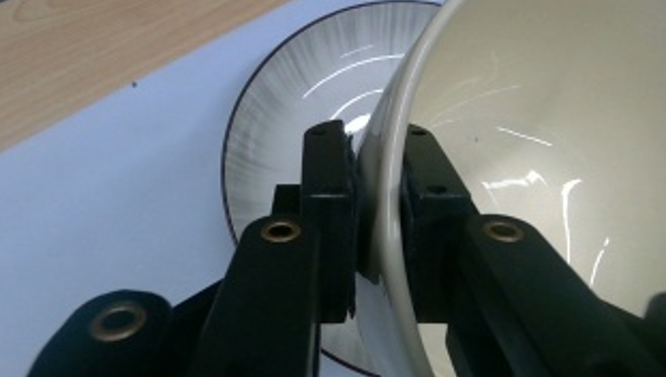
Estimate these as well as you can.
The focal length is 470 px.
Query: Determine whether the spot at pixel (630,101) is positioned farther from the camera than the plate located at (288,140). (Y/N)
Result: N.
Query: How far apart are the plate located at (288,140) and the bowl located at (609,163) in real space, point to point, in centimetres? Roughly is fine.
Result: 14 centimetres.
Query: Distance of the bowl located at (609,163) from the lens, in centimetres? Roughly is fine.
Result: 13 centimetres.
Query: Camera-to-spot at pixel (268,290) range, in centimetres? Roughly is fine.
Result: 6 centimetres.
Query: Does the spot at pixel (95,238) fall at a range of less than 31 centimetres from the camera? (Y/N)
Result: Y.
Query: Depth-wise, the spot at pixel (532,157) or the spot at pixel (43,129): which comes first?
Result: The spot at pixel (532,157).
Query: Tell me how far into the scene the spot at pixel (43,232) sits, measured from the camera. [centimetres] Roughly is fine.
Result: 22 centimetres.
